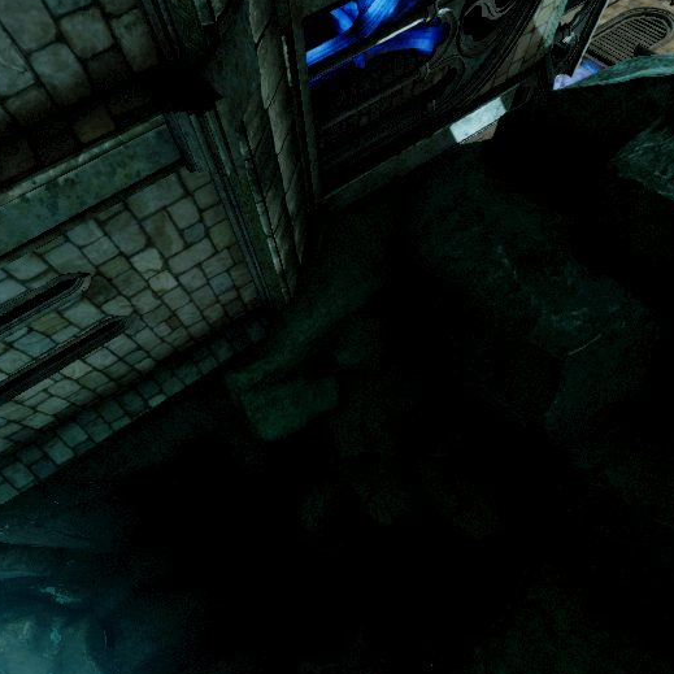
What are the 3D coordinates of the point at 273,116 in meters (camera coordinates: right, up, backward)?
(-0.75, 2.51, -4.87)

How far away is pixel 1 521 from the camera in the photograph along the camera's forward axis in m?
9.08

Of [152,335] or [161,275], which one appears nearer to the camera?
[161,275]

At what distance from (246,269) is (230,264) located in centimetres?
33

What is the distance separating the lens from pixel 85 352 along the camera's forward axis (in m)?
5.43

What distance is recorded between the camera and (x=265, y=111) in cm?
468

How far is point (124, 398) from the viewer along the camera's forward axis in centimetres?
652

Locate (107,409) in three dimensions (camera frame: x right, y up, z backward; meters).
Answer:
(-3.71, -1.18, -6.46)

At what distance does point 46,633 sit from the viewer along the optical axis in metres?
11.5

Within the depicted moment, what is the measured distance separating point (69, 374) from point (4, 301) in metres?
1.62

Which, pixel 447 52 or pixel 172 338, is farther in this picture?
pixel 447 52

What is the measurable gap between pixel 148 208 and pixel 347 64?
21.4 ft

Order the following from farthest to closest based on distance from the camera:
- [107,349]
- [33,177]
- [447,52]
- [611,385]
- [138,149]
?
[447,52] → [107,349] → [611,385] → [138,149] → [33,177]

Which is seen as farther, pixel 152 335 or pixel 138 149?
pixel 152 335

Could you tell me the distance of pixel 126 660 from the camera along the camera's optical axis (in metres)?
12.1

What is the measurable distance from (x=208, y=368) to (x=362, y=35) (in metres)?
7.44

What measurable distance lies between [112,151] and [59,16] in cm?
88

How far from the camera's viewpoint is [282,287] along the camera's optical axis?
679 centimetres

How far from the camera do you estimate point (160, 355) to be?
6481 millimetres

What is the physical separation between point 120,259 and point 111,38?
2.17 metres

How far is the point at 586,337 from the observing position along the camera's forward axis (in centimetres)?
429

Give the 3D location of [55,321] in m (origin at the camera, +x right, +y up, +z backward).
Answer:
(-3.36, 0.18, -4.79)

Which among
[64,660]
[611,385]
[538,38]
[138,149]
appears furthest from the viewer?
[64,660]
